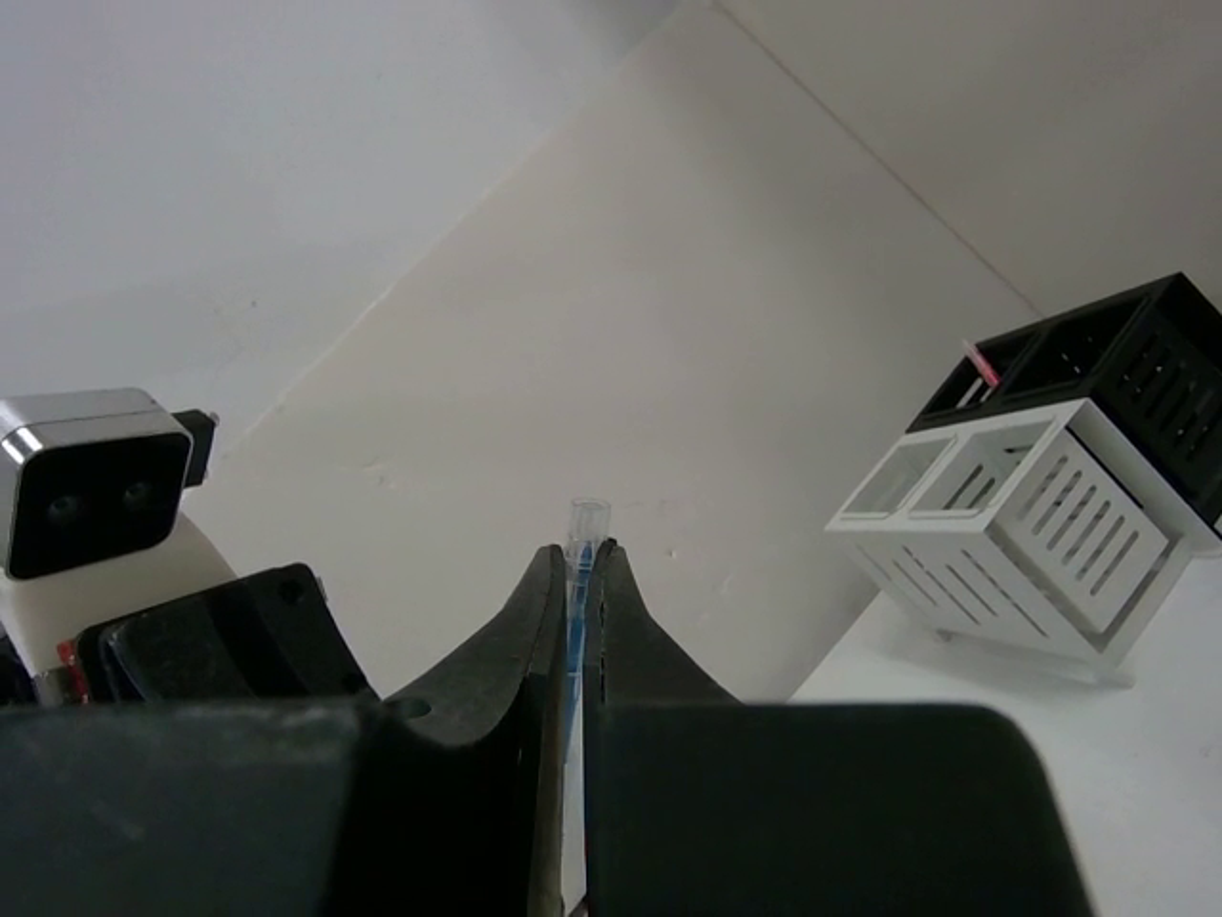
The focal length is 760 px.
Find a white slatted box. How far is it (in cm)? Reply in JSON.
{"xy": [990, 524], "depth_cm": 41.5}
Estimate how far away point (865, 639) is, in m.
0.686
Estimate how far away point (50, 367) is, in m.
0.681
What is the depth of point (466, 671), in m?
0.085
